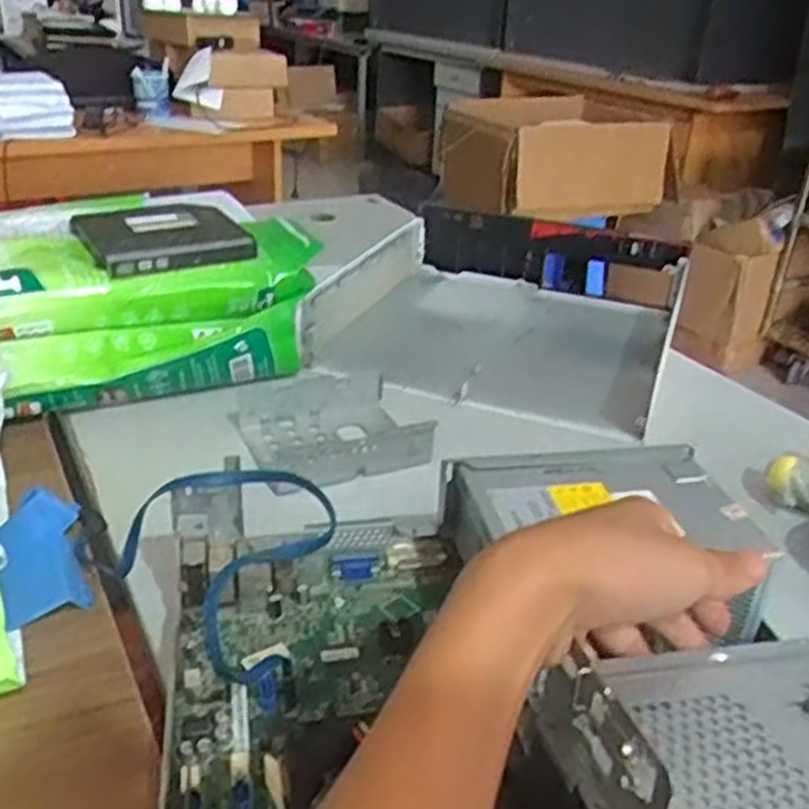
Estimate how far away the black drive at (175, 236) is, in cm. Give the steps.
Edge pixels: (86, 249), (245, 229)
Actual span ≈ 14.9 cm
Apparent span = √((245 − 86)² + (249 − 229)²) = 160 px
Focal length ≈ 820 px
Distance = focal length × actual span / apparent span = 820 × 14.9 / 160 = 76.4 cm
